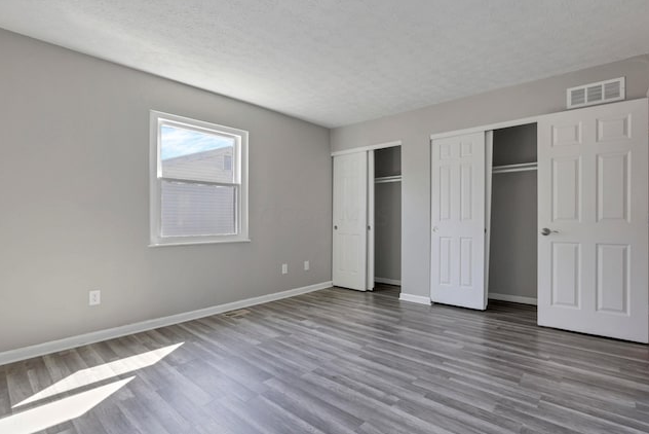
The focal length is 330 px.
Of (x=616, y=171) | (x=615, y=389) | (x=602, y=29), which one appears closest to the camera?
(x=615, y=389)

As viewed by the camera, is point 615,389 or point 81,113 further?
point 81,113

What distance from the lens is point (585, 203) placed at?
10.5 feet

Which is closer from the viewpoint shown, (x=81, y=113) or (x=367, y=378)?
(x=367, y=378)

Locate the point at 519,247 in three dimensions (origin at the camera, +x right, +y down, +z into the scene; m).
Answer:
(2.63, 0.41, 4.46)

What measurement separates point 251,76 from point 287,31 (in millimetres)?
953

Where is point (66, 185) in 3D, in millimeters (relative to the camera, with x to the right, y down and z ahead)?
(-2226, -270, 2843)

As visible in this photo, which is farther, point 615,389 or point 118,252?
point 118,252

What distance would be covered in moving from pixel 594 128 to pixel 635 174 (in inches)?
21.5

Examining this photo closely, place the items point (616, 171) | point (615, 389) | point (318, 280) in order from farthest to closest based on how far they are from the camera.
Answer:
point (318, 280), point (616, 171), point (615, 389)

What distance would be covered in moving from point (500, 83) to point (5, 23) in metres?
4.51

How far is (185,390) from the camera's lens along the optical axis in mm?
2150

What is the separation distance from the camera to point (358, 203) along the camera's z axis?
514cm

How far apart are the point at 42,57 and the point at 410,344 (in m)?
3.96

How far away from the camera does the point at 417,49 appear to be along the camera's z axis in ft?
9.51

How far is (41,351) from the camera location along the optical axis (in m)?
2.70

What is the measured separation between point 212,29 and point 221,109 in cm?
147

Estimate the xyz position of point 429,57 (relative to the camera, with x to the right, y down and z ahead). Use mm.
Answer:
(966, -1467, 3029)

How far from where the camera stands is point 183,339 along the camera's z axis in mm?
3049

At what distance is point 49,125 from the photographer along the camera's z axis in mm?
2764

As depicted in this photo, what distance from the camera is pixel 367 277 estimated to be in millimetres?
5115

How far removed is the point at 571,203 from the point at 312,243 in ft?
10.7

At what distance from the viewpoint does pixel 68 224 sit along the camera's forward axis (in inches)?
112
